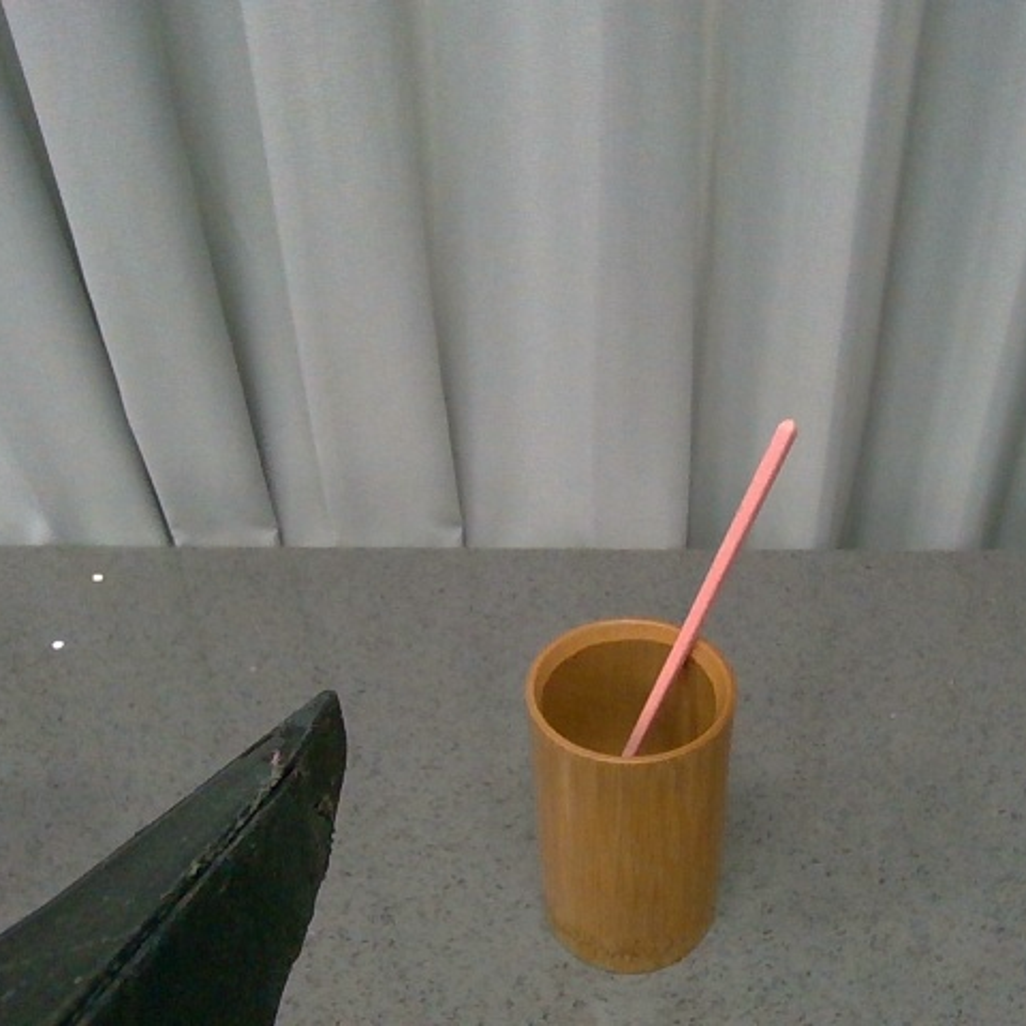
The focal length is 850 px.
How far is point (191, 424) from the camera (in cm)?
58.4
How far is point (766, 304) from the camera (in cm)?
57.3
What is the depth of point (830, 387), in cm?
57.8
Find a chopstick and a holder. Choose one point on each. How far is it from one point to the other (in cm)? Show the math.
Chopstick: pixel (723, 556), depth: about 33.4 cm
Holder: pixel (631, 856), depth: about 31.8 cm
Offset in the image plane: about 11.7 cm
Depth offset = 33.4 - 31.8 = 1.6 cm
Total distance = sqrt(offset in the image plane^2 + depth offset^2) = sqrt(11.7^2 + 1.6^2) = 11.8 cm
